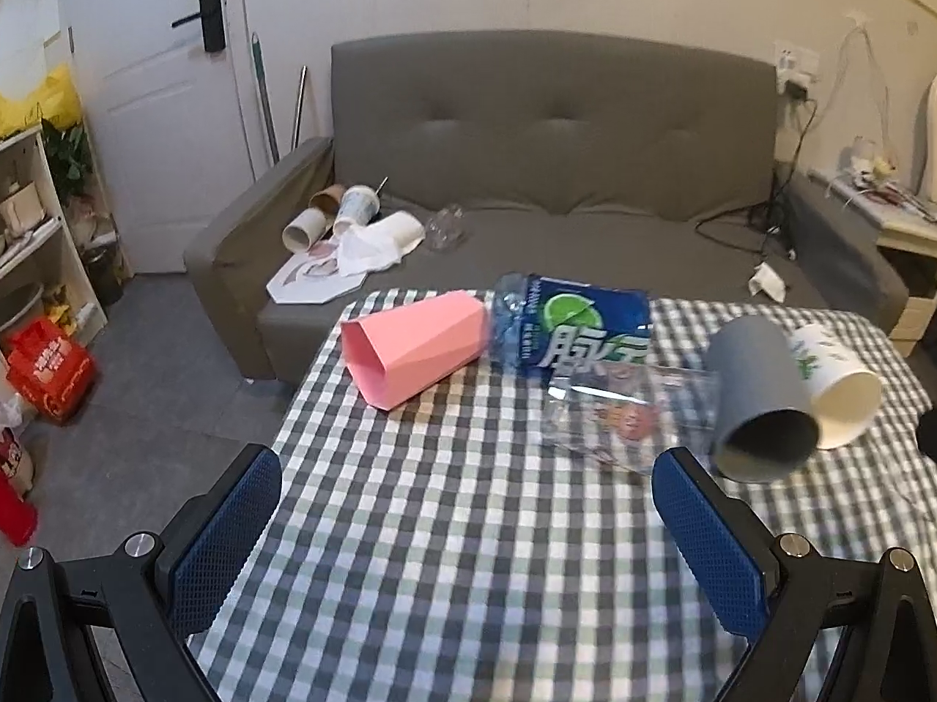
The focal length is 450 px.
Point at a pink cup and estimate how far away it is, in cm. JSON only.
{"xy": [414, 356], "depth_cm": 27.6}
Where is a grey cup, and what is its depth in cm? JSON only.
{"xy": [762, 399], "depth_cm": 20.9}
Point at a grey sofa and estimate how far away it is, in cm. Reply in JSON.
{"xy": [542, 171], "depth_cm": 100.8}
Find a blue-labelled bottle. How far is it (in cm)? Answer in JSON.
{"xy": [571, 329], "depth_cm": 28.2}
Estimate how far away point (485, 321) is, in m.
0.310
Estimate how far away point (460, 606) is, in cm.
19.1
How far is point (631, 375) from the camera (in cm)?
23.6
